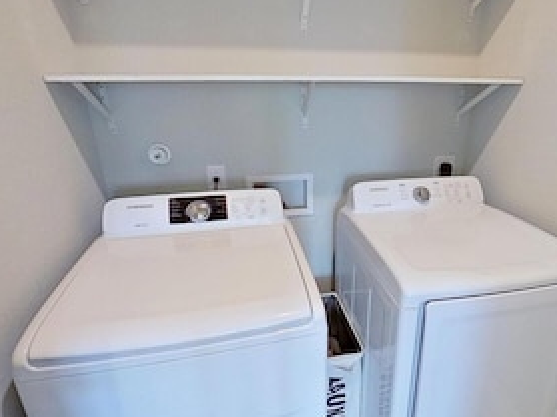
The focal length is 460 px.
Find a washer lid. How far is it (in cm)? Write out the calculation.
Location: (172, 294)
Edges: (32, 322), (300, 268)
Apparent size = √((300 − 32)² + (322 − 268)²) = 273 px
Actual size ≈ 60.7 cm
Distance = focal length × actual size / apparent size = 460 × 60.7 / 273 = 102.3 cm
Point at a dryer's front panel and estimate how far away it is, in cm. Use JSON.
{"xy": [492, 382], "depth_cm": 119.3}
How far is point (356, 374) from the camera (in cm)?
138.0
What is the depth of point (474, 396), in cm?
119.3
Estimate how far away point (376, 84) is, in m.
1.637
